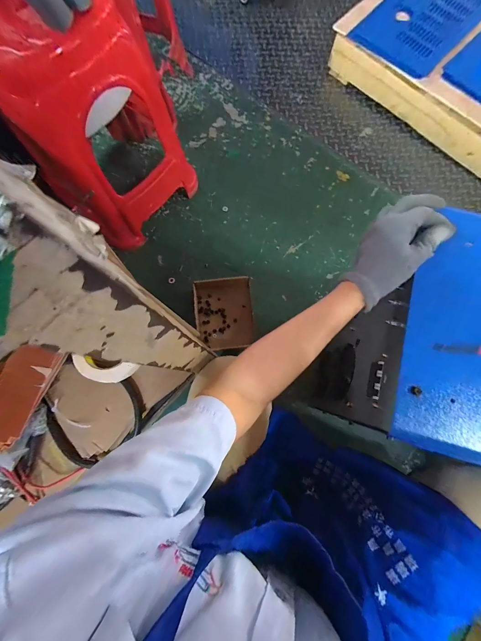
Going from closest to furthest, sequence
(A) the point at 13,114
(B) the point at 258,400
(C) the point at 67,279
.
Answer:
1. (C) the point at 67,279
2. (B) the point at 258,400
3. (A) the point at 13,114

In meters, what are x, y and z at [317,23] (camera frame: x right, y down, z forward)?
(0.319, -1.227, 1.096)

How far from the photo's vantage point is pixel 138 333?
161 mm

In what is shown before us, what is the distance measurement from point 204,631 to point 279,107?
1.331 m

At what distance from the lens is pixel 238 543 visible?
250 mm

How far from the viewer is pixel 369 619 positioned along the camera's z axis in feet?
1.121

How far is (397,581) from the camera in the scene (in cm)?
35.6

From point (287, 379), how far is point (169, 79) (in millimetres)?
1276

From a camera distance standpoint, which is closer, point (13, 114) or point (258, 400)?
point (258, 400)

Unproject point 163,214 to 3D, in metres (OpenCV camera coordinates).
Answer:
(-0.265, -0.362, 0.912)

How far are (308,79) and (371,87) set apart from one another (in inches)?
9.53

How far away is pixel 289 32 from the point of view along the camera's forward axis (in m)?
1.090

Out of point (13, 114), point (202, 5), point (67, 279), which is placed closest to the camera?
point (67, 279)

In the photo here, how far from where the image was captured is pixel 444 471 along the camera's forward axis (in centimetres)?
39.5

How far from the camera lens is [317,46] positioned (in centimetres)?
107.4

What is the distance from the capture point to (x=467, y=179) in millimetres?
925

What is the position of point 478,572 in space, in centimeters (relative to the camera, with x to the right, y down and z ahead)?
(29.6, 31.5, 33.1)

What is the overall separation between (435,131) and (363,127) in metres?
0.236

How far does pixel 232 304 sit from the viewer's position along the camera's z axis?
860 millimetres

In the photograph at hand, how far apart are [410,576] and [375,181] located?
104.9 cm

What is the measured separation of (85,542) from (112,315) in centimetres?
14.9

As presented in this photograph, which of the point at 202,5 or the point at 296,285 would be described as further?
the point at 202,5
